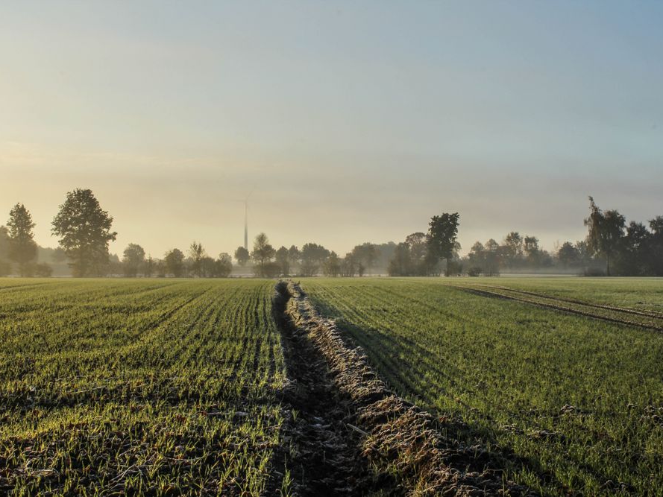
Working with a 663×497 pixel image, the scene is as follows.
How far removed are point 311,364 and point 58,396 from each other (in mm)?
7856

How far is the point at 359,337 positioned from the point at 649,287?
40.9 m

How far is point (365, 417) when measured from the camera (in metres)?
10.2

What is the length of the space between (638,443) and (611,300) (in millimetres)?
30847

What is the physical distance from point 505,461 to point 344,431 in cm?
364

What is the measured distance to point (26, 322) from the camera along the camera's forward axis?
20672 mm

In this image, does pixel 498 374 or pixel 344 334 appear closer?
pixel 498 374

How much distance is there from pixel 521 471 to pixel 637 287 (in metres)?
49.2

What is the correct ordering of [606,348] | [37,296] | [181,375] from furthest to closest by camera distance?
1. [37,296]
2. [606,348]
3. [181,375]

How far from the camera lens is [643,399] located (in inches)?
417

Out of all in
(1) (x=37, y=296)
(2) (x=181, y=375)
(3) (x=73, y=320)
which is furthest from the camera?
(1) (x=37, y=296)

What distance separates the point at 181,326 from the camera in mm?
21180

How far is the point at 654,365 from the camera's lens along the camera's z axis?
46.4 ft

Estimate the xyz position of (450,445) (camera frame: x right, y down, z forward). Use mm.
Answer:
(1985, 3307, 7848)

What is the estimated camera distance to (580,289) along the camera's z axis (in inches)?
1804

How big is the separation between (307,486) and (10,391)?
7.62 metres

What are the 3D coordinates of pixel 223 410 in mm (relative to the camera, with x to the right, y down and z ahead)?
(-2286, 3451, 10110)

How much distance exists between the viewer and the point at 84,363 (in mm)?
13578

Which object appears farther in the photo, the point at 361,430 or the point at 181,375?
the point at 181,375

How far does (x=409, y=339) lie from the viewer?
1895 centimetres

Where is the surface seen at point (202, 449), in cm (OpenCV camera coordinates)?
(-213, 334, 791)

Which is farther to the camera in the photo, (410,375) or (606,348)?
(606,348)

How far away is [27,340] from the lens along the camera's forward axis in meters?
16.6
